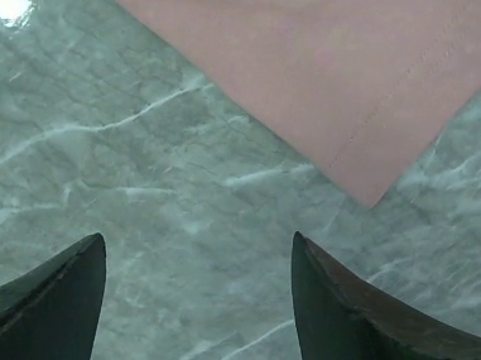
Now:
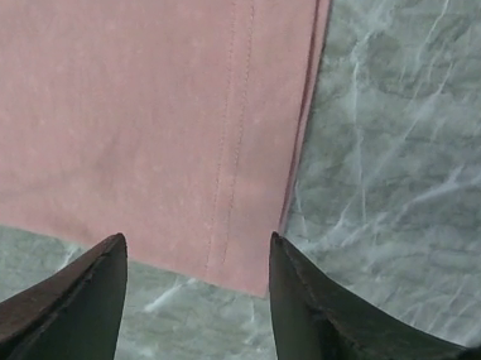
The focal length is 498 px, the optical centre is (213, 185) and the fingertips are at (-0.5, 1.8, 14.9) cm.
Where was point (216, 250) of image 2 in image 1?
[354, 148]
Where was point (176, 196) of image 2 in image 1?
[348, 80]
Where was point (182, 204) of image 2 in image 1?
[350, 90]
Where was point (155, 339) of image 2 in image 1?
[212, 216]
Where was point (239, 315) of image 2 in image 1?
[316, 220]
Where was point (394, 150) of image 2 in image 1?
out of view
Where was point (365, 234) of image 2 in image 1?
[470, 186]
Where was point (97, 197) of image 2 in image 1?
[271, 44]
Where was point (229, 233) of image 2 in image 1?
[376, 137]
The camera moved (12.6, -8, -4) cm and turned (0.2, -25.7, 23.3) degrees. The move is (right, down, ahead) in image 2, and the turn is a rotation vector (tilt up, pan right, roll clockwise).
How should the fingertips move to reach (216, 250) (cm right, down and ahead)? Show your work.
Match in image 1: (354, 148)
Lens distortion: small
Without the rotation = (354, 148) rotated by (-0.2, 25.7, -23.3) degrees = (608, 20)
Disparity in x = 608 - 216 = 392 px
Pixels from centre = 608 - 213 = 395 px
Depth = (focal length * move right - pixels from centre * move ahead) / disparity = (498 * 12.6 - 395 * (-4)) / 392 = (6274.8 - (-1580)) / 392 = 7854.8 / 392 = 20.0 cm
Right of the camera = (x - centre x) * depth / focal length = (216 - 213) * 20.0 / 498 = 0.1 cm
Down from the camera = (y - centre y) * depth / focal length = (250 - 185) * 20.0 / 498 = 2.6 cm
Offset = (right, down, depth) - fingertips = (0.1, 2.6, 20.0) - (-0.5, 1.8, 14.9) = (0.6, 0.8, 5.1) cm
If I closed now, would that point be between the fingertips? no
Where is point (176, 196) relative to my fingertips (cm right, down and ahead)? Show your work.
Match in image 1: (348, 80)
Lens distortion: small
Without the rotation = (348, 80) rotated by (-0.2, 25.7, -23.3) degrees = (561, -51)
Disparity in x = 561 - 176 = 385 px
Pixels from centre = 561 - 213 = 348 px
Depth = (focal length * move right - pixels from centre * move ahead) / disparity = (498 * 12.6 - 348 * (-4)) / 385 = (6274.8 - (-1392)) / 385 = 7666.8 / 385 = 19.9 cm
Right of the camera = (x - centre x) * depth / focal length = (176 - 213) * 19.9 / 498 = -1.5 cm
Down from the camera = (y - centre y) * depth / focal length = (196 - 185) * 19.9 / 498 = 0.4 cm
Offset = (right, down, depth) - fingertips = (-1.5, 0.4, 19.9) - (-0.5, 1.8, 14.9) = (-1.0, -1.4, 5.0) cm
If I closed now, would that point be between the fingertips? no
